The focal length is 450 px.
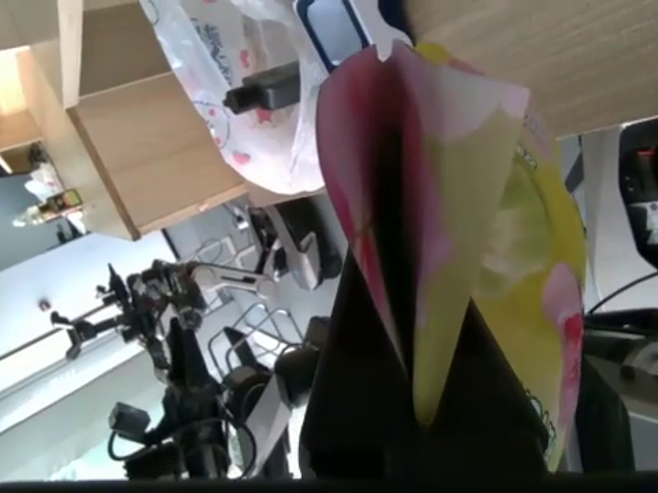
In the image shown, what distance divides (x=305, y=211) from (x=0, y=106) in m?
1.28

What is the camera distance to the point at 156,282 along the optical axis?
7.781 feet

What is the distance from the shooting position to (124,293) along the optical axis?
87.92 inches

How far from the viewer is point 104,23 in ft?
2.84

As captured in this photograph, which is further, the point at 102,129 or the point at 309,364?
the point at 102,129

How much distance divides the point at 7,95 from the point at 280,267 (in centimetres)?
140.3

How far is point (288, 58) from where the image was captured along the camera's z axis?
0.63 m

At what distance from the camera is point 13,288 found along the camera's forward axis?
14.900ft

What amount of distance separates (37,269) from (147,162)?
14.790 ft

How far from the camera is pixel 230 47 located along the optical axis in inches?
27.19

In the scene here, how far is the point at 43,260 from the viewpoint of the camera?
4647 mm

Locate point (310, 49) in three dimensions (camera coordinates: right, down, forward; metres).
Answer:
(-0.022, -0.239, 0.541)

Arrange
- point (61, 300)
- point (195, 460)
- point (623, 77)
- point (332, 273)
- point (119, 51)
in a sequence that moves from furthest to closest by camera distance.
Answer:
1. point (61, 300)
2. point (332, 273)
3. point (119, 51)
4. point (195, 460)
5. point (623, 77)

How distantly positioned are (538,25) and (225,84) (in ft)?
1.47

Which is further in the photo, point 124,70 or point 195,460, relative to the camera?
point 124,70

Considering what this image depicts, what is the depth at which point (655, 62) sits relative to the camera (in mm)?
298

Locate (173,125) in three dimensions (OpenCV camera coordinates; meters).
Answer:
(-0.329, -0.258, 0.959)

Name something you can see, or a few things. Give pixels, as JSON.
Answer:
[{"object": "packet", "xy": [461, 206]}]
